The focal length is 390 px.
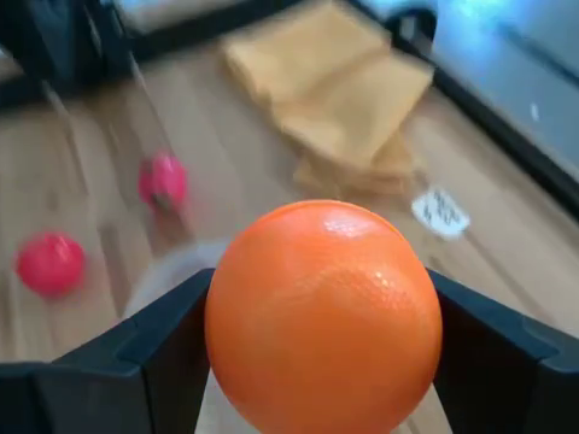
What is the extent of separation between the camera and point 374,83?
0.46 metres

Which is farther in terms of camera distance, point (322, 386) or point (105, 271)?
point (105, 271)

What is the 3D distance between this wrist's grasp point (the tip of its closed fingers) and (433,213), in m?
0.30

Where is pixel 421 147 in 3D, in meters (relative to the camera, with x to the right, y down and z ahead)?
(0.143, -0.075, 0.429)

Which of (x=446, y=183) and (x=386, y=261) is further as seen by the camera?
(x=446, y=183)

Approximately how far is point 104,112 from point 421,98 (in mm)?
397

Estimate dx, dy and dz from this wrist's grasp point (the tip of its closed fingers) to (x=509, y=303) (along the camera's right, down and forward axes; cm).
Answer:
(17.5, 5.3, 21.8)

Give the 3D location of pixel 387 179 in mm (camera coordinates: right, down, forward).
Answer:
(98, -38, 392)

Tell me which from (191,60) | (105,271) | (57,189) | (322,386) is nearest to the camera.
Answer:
(322,386)

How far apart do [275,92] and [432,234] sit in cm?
24.3

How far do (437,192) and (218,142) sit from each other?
0.24 m

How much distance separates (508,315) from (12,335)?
397 mm

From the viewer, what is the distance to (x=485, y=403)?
7.2 centimetres

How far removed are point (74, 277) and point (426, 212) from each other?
0.33 m

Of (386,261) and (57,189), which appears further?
(57,189)

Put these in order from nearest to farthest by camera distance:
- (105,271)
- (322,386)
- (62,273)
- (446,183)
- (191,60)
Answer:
(322,386) → (62,273) → (105,271) → (446,183) → (191,60)

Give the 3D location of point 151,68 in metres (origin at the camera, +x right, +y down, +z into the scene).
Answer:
(-0.194, -0.209, 0.544)

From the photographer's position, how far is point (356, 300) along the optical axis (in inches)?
2.82

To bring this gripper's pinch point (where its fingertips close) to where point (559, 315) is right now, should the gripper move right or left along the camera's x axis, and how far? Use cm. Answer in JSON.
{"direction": "right", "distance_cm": 21.1}

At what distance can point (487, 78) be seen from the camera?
548 mm

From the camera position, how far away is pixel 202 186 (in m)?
0.42

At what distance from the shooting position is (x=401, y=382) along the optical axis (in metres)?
0.07

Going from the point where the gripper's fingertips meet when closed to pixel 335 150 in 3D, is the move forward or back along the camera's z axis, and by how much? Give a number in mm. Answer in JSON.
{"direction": "forward", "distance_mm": 289}

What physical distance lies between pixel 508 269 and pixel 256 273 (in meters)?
0.34

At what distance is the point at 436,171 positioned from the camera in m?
0.41

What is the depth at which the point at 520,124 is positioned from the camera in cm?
42.5

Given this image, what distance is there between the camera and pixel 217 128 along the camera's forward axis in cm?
46.6
